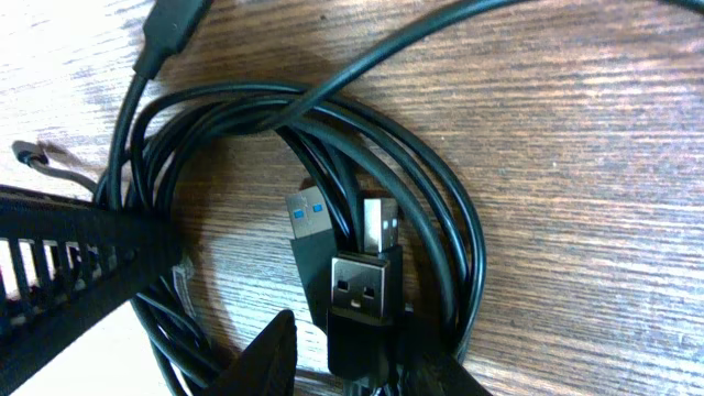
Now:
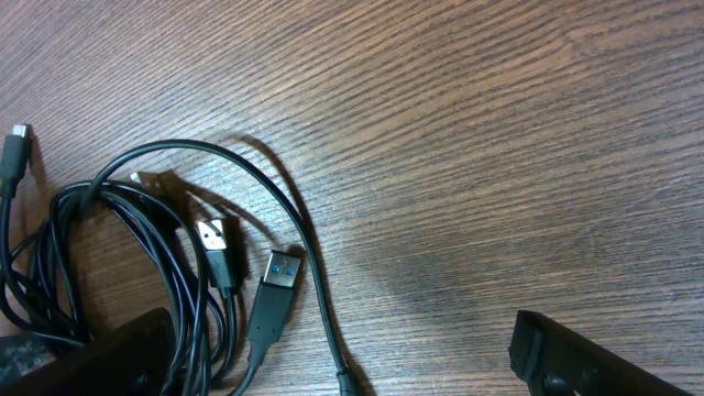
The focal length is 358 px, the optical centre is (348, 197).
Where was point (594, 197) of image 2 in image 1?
out of view
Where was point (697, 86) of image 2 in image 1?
out of view
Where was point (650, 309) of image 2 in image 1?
out of view
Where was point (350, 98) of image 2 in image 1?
out of view
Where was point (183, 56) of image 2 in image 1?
out of view
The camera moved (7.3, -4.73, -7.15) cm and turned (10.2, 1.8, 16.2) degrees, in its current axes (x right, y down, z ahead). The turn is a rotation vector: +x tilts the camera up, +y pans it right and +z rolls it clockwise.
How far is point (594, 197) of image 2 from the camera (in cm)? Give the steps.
In image 1: out of view, so can't triangulate
Depth ≈ 10.6 cm
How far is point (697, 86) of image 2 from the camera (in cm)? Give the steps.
In image 1: out of view, so can't triangulate
Depth ≈ 9.4 cm
